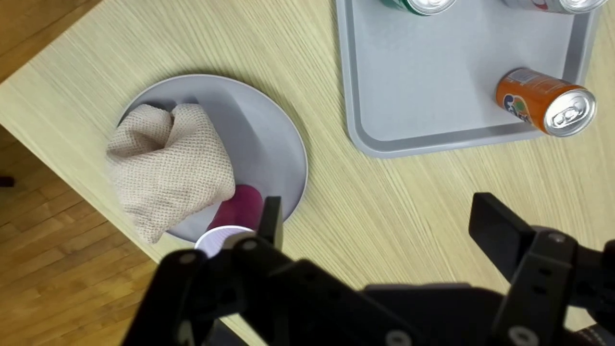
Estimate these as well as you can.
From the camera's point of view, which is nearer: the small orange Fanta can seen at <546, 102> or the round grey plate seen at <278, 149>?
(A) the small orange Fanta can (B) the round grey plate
(A)
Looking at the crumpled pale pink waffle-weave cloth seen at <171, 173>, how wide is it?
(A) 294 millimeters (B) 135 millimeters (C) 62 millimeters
(B)
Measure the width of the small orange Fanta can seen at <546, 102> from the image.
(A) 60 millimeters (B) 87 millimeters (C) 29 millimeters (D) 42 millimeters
(A)
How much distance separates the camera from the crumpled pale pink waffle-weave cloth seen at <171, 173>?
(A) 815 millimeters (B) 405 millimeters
(B)
